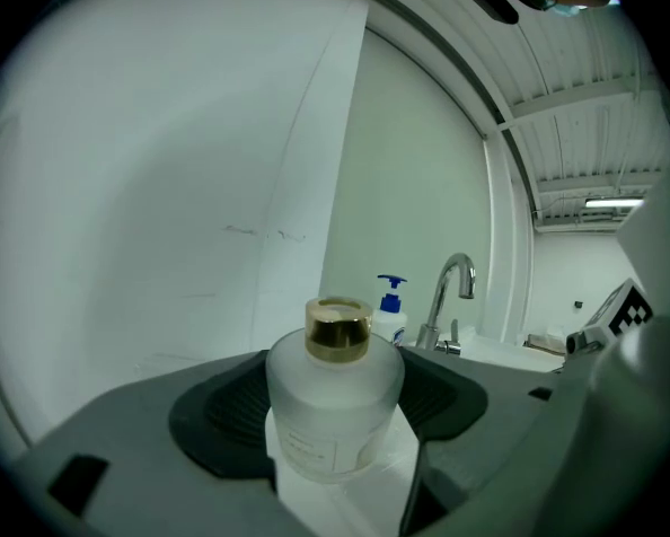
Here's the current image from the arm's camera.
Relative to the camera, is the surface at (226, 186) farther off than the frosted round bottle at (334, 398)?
yes
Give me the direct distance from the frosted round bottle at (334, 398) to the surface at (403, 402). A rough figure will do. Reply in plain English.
The Euclidean distance from the frosted round bottle at (334, 398) to the surface at (403, 402) measures 5 cm.
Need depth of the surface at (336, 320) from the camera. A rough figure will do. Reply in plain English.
Along the camera's viewing axis, the surface at (336, 320) is 7 cm out.
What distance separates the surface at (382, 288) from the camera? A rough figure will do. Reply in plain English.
The surface at (382, 288) has a depth from the camera of 54 cm.
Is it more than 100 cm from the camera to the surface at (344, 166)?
no
